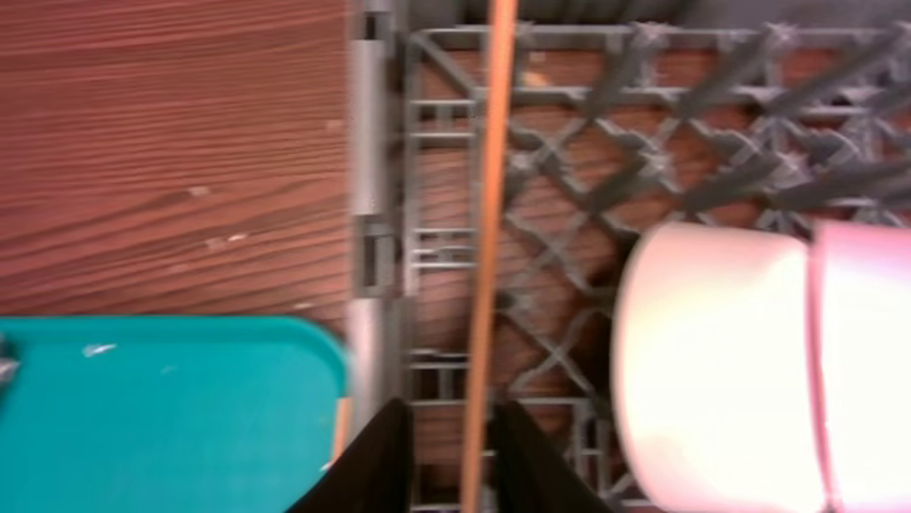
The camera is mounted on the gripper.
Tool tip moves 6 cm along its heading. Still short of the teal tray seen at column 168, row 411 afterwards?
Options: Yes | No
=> Yes
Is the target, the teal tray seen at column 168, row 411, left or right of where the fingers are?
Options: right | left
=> left
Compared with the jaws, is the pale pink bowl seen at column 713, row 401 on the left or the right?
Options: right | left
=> right
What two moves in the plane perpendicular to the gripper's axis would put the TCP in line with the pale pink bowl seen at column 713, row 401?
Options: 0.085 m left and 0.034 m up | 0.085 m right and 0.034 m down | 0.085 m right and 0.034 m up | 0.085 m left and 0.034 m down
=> 0.085 m right and 0.034 m down
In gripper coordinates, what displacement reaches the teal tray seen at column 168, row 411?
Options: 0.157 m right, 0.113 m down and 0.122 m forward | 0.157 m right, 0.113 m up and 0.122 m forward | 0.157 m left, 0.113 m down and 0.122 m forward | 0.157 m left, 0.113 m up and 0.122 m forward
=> 0.157 m left, 0.113 m down and 0.122 m forward
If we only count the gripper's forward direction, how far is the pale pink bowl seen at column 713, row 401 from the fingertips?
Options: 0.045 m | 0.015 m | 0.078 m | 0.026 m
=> 0.045 m
